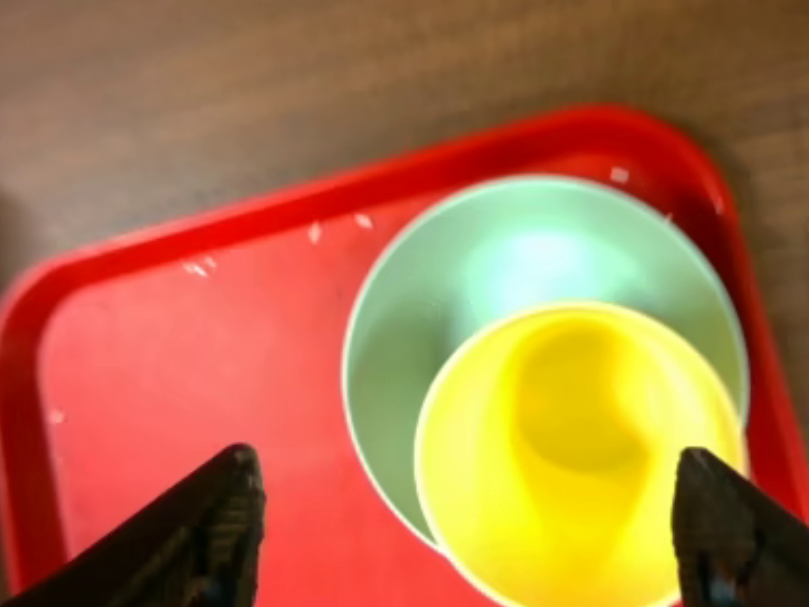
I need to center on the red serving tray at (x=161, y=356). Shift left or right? Left.
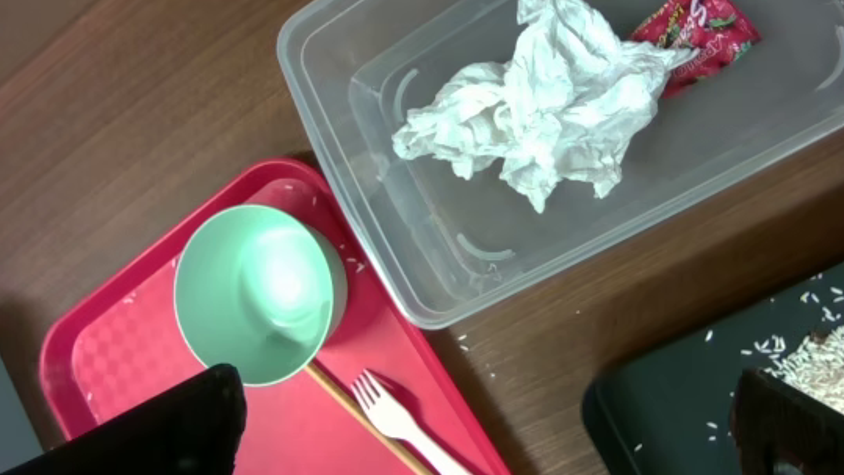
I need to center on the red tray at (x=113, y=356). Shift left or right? Left.
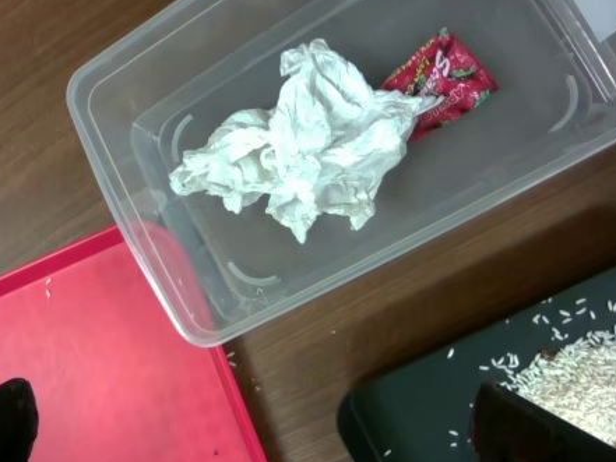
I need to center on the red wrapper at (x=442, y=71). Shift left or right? Right.
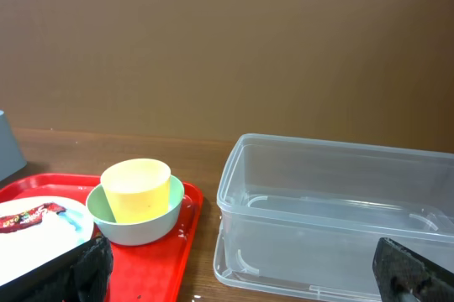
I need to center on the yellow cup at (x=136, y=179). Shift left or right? Left.
